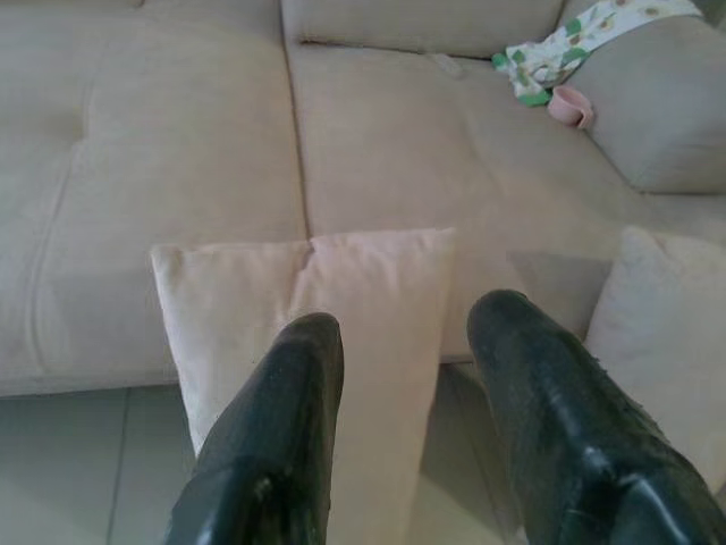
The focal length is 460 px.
Camera distance of the pillow located at column 329, row 294? Measure in cm. No need to be exact. Just the number.

43

How far is it from the spot at column 558, row 81 over to the pillow located at column 329, row 294? Measure in cm. No need to be exact. Just the number.

78

Depth check: is the spot at column 531, row 91 in front of the spot at column 496, row 185 from the camera's point of view? Yes or no?

no

